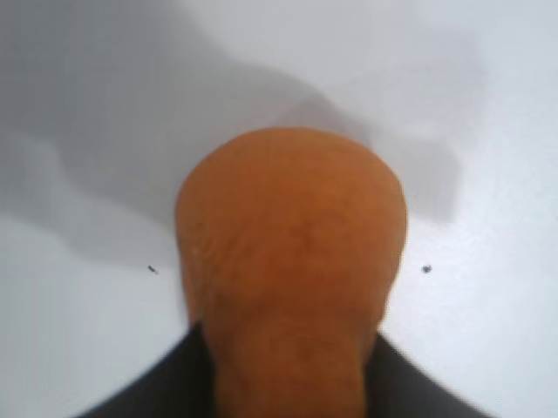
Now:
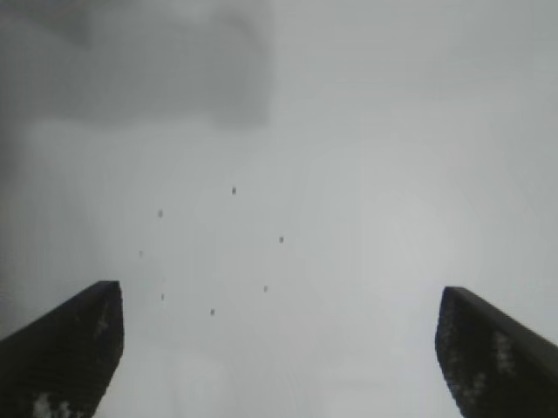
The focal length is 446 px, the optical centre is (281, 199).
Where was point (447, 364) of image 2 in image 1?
on the gripper
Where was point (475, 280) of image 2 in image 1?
out of view
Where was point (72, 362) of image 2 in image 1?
on the gripper
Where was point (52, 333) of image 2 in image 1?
on the gripper
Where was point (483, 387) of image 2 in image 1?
on the gripper
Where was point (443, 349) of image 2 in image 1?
on the gripper
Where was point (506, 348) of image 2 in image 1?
on the gripper
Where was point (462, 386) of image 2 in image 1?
on the gripper
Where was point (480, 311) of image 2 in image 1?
on the gripper
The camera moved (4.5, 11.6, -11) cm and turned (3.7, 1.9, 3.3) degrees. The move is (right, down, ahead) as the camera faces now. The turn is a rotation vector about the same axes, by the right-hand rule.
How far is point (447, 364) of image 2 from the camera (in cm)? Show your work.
Same point in image 1: it moves with the camera, so can't triangulate
Estimated depth ≈ 11.6 cm
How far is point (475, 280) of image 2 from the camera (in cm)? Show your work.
Same point in image 1: out of view, so can't triangulate
Estimated depth ≈ 32.1 cm
